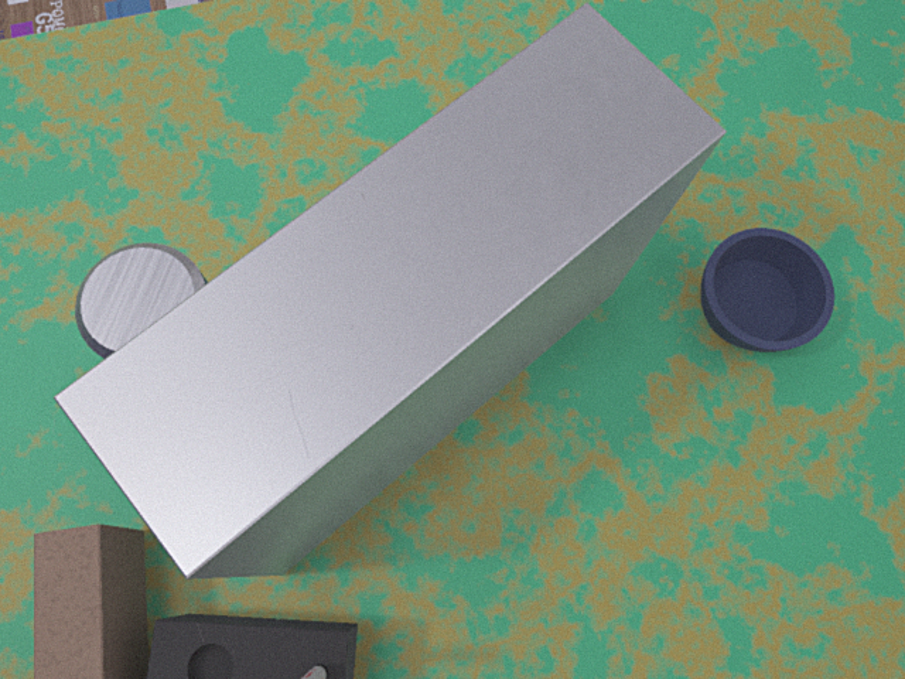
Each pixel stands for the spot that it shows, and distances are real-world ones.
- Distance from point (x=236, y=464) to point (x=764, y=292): 33.5 centimeters
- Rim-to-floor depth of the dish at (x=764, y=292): 2.2 centimeters
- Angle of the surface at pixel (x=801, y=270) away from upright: 15 deg
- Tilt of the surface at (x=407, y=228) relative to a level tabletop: 0 deg
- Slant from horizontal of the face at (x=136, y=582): 90 deg
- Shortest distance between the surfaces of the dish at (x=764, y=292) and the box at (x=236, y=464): 4.4 centimeters
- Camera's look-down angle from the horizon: 73 deg
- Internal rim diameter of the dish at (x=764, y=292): 6.3 centimeters
